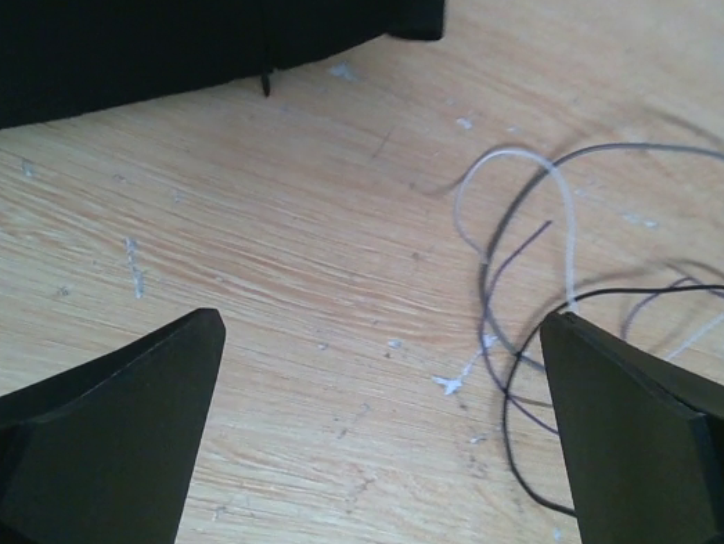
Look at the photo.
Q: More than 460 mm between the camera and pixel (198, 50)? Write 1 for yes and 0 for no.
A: 0
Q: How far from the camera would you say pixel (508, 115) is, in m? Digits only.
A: 0.274
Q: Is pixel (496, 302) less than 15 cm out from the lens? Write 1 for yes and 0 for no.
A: 0
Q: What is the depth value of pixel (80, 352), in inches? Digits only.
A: 8.7
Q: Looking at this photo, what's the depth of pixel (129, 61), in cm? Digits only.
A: 20.3
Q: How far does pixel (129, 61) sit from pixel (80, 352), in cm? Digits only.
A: 11.7
